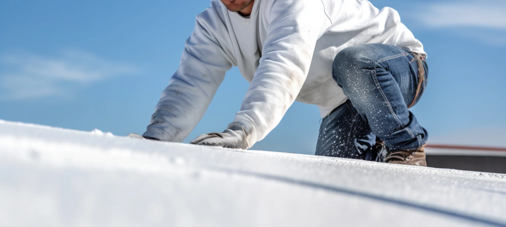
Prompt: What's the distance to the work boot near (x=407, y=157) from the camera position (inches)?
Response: 91 inches

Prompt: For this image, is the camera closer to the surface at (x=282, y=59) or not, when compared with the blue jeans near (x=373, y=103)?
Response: yes

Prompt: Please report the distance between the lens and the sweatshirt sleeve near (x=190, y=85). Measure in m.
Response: 2.22 metres

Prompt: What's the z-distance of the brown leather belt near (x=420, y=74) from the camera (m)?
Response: 2.49 metres

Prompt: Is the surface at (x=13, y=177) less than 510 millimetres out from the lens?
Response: no

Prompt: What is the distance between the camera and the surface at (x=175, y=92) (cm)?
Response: 219 centimetres

